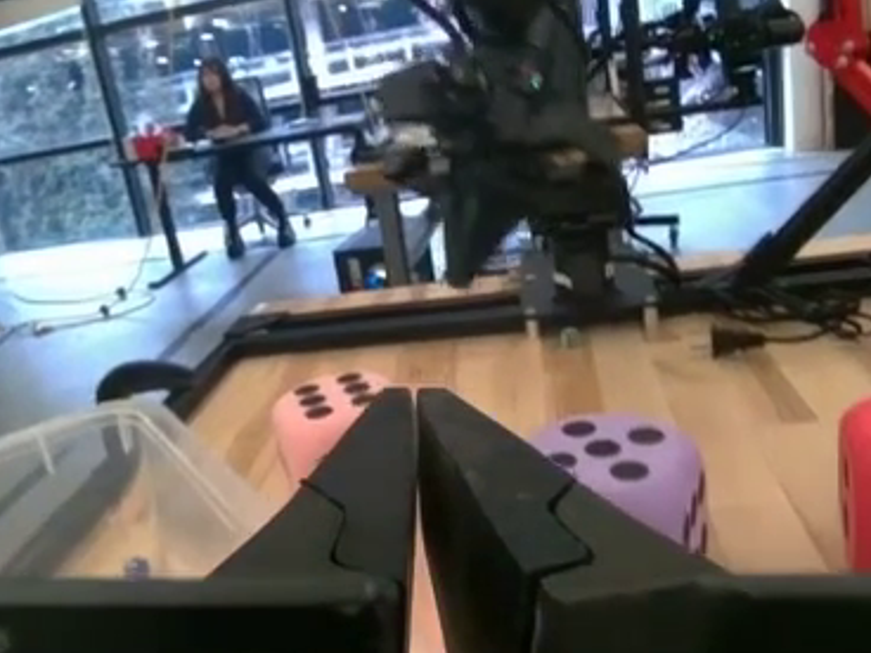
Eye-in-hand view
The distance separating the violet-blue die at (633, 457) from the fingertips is 28 cm.
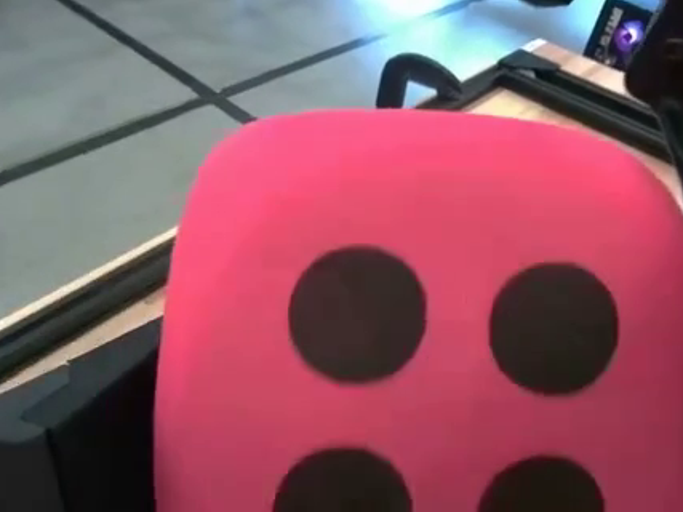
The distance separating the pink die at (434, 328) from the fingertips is 4 cm.
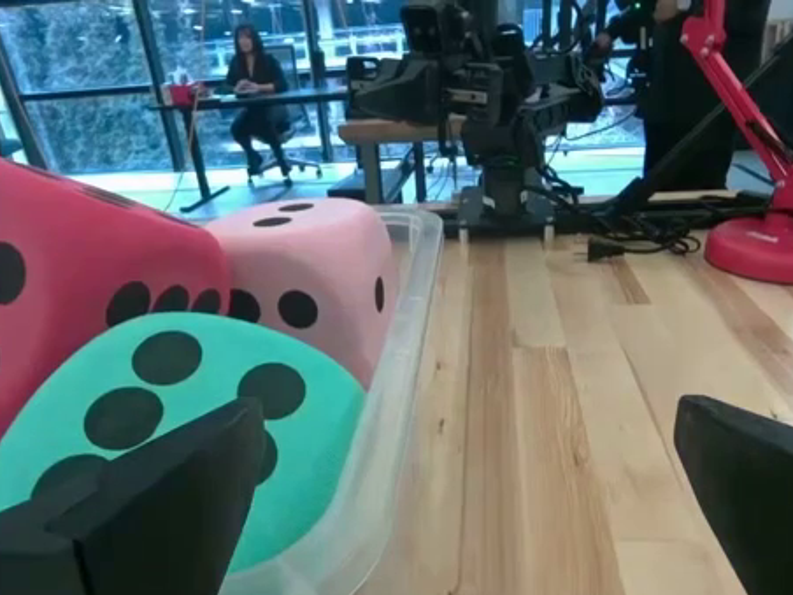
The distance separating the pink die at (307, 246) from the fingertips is 15 cm.
